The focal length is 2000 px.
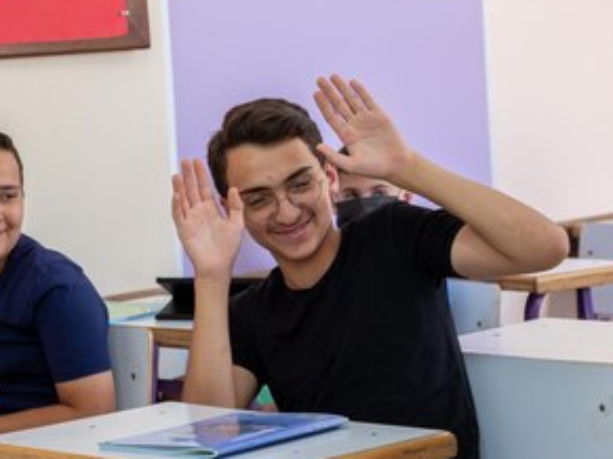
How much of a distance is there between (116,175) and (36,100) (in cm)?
28

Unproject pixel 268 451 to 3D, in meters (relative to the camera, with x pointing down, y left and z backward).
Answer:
(0.29, 0.05, -2.62)

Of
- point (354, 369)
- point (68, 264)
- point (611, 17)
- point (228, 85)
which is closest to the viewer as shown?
point (354, 369)

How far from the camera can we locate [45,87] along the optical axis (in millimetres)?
4454

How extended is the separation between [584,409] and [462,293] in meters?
1.09

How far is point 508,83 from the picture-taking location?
217 inches

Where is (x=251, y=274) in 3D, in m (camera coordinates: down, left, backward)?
(0.11, 0.13, -4.80)

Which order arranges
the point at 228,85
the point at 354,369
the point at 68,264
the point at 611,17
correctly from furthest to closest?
the point at 611,17 > the point at 228,85 > the point at 68,264 > the point at 354,369

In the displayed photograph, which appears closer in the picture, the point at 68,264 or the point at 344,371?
the point at 344,371

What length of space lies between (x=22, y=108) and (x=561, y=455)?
1.84 metres

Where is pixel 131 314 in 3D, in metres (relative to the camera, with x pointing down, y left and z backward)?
(0.18, 0.38, -4.34)

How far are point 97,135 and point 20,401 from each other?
88cm

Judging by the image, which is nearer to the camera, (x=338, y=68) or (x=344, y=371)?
(x=344, y=371)

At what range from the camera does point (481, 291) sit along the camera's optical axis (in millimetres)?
4043

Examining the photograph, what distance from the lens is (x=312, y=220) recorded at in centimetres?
315

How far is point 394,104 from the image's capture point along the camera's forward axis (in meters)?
5.23

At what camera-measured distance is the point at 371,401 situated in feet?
10.0

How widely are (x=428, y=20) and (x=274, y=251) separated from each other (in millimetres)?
2272

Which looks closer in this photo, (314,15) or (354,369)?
(354,369)

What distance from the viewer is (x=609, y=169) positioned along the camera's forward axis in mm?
5824

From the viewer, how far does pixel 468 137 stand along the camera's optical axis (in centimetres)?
540

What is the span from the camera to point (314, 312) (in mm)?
3132

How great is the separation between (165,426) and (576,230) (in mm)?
2952
